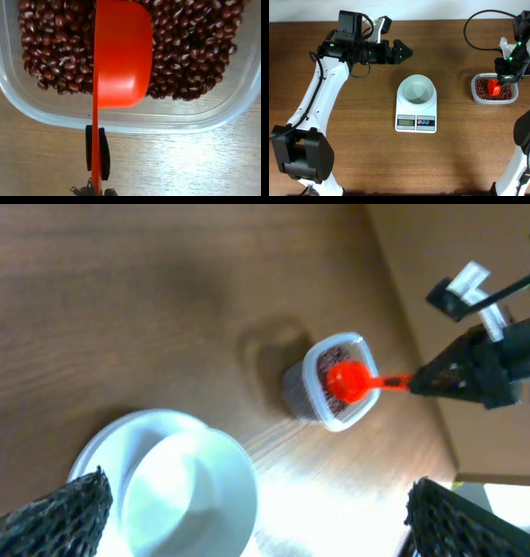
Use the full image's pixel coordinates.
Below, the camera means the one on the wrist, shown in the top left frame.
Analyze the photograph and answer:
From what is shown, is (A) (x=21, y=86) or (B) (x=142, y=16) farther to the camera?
(A) (x=21, y=86)

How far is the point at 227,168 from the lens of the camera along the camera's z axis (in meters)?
0.301

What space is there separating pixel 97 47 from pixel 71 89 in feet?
0.233

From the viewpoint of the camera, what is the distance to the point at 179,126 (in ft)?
0.583

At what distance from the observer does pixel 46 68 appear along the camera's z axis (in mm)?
175

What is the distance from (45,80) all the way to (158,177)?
184 mm

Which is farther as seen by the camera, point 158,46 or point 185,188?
point 185,188

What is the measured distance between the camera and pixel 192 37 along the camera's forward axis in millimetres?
180

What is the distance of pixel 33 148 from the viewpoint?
27.8cm

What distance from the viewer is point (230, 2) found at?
0.165 metres

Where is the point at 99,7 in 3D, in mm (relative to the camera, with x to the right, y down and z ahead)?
(-14, -42, 124)

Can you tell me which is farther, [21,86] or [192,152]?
[192,152]

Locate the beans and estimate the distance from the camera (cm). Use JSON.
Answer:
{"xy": [176, 37], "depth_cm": 17.9}

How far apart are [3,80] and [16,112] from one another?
108 mm

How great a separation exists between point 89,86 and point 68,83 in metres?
0.015

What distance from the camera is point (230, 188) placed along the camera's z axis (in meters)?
0.318

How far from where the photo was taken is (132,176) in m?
0.303

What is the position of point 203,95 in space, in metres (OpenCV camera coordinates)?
(0.050, -0.001, 0.194)
